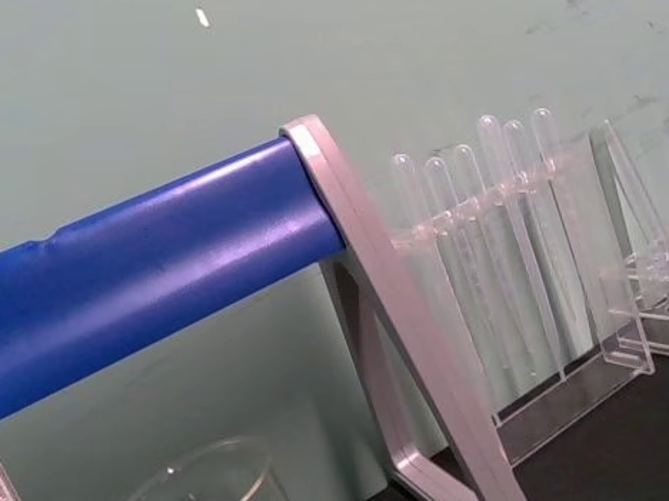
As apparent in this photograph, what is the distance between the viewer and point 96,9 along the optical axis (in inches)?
15.45

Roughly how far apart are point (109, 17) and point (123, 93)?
51 mm

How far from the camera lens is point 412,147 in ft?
1.548

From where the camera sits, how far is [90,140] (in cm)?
39.5

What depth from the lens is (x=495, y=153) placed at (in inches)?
18.57

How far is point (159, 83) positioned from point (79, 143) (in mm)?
69

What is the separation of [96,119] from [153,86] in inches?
1.79

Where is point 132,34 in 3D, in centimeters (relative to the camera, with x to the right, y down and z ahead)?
(-14.0, -14.9, 40.1)

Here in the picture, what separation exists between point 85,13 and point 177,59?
0.064 m

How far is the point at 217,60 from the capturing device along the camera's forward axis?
0.420 meters

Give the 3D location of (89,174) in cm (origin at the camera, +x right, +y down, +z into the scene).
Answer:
(-16.9, -5.2, 39.6)

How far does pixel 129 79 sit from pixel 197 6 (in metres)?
0.073

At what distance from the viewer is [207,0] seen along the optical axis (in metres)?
0.416

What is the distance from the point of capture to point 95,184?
15.65 inches

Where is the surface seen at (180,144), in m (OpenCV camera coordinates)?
(-0.111, -0.076, 0.415)

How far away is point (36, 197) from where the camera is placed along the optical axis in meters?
0.386

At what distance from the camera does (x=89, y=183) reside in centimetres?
39.6
